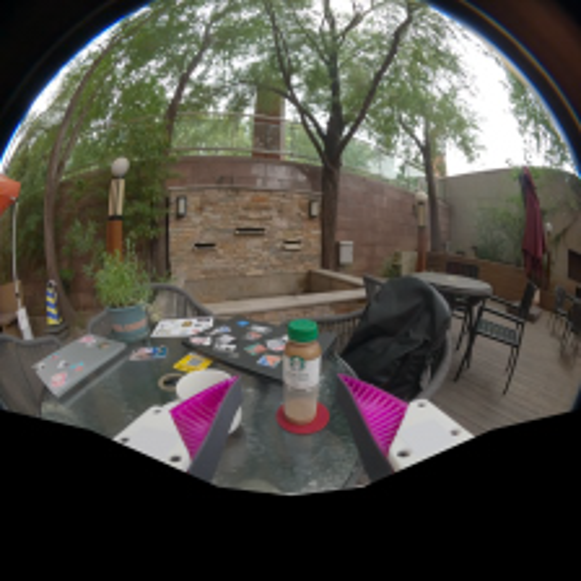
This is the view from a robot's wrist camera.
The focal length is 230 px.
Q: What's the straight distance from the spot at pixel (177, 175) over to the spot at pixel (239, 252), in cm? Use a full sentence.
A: The 3D distance between the spot at pixel (177, 175) and the spot at pixel (239, 252) comes to 163.8 cm.
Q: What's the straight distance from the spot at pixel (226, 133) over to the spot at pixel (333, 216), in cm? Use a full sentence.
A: The 3D distance between the spot at pixel (226, 133) and the spot at pixel (333, 216) comes to 249.9 cm.
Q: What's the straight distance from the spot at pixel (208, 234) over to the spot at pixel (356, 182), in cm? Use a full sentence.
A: The 3D distance between the spot at pixel (208, 234) and the spot at pixel (356, 182) comes to 308.9 cm.
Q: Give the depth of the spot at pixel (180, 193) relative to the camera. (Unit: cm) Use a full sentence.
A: The spot at pixel (180, 193) has a depth from the camera of 303.0 cm.
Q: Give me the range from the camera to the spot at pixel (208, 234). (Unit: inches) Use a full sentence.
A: In camera coordinates, the spot at pixel (208, 234) has a depth of 132.9 in.
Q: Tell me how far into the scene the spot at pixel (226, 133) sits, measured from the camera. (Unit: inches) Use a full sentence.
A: Looking through the camera, the spot at pixel (226, 133) is about 121.3 in away.
